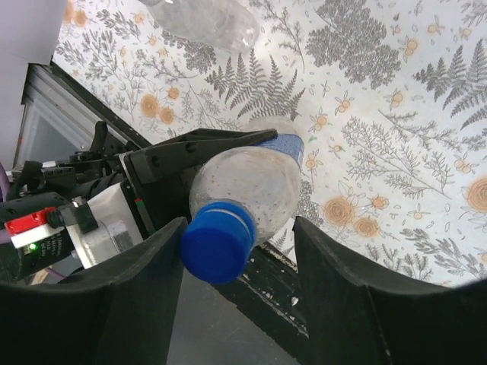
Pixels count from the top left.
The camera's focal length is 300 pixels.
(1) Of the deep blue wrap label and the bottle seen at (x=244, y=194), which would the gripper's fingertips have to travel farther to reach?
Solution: the deep blue wrap label
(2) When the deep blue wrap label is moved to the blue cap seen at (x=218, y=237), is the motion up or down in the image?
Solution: down
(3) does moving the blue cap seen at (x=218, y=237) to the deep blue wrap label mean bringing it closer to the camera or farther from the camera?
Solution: farther
